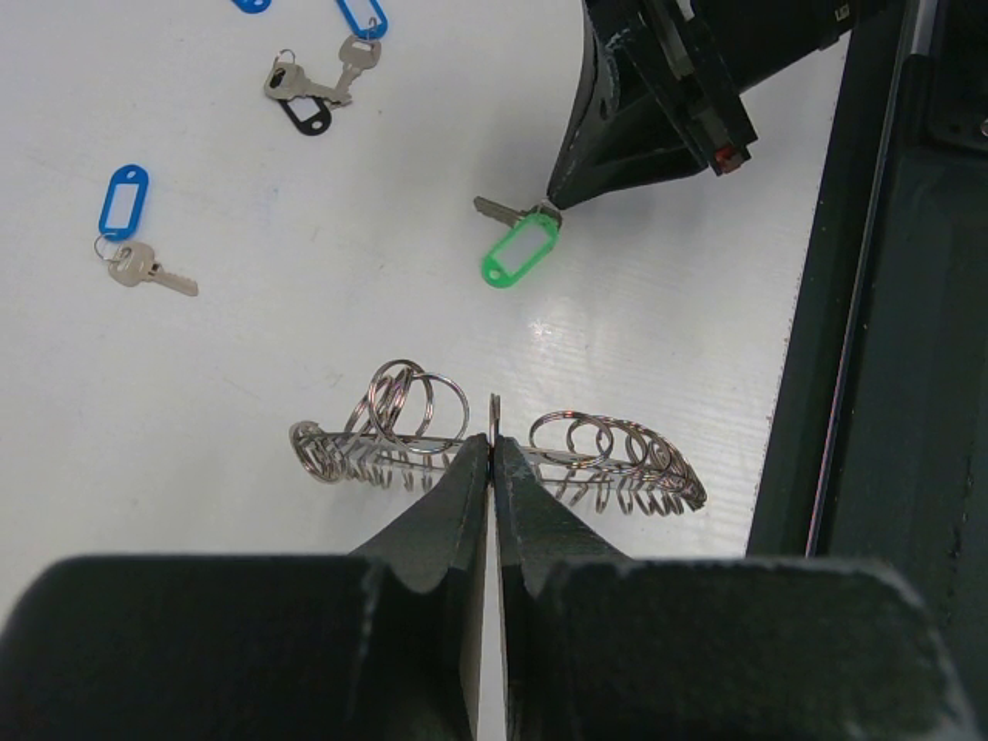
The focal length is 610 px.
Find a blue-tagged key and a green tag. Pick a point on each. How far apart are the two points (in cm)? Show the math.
Blue-tagged key: at (128, 184), depth ≈ 34.5 cm
Green tag: at (522, 247), depth ≈ 33.6 cm
Offset across the image ≈ 23.0 cm
Depth offset = 34.5 − 33.6 = 0.9 cm
Total distance = √(offset across the image² + depth offset²) = √(23.0² + 0.9²) = 23.0 cm
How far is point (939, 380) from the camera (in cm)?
31.6
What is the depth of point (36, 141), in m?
0.354
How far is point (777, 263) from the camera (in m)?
0.335
